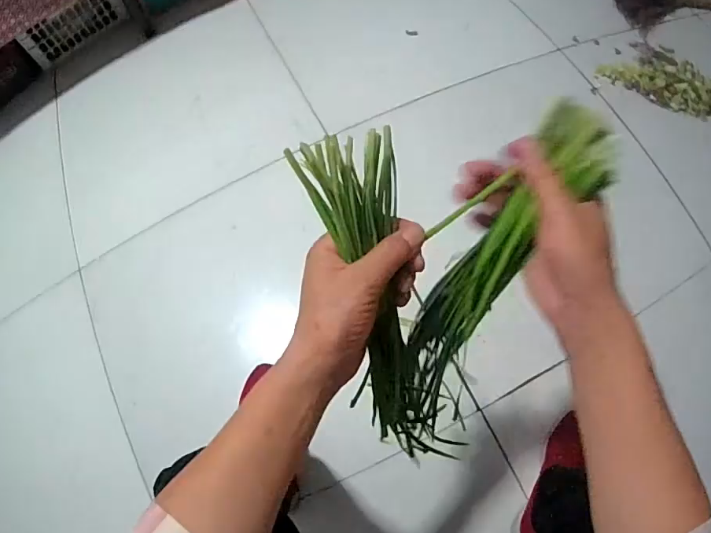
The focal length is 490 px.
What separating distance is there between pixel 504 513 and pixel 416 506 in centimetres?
14.8

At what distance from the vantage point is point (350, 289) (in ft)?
1.01

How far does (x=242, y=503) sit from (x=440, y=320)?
20.1cm

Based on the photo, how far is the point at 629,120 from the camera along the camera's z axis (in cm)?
89.4

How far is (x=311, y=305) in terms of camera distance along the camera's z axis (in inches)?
12.31

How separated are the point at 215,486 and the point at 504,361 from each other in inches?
23.60

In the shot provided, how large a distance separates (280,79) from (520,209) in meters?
0.84

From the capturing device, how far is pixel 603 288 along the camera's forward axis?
275mm

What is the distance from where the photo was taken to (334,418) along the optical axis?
0.77m

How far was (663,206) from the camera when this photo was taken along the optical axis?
2.728ft

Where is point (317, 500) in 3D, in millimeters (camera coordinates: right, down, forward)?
(-65, 389, 740)

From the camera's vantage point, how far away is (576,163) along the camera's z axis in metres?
0.28

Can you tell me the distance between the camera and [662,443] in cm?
25.0

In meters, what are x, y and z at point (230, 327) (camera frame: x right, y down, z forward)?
(-0.232, 0.112, 0.873)

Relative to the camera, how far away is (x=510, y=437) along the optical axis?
2.389ft

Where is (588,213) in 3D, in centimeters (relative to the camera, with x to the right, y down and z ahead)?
(15.1, -3.6, 28.8)
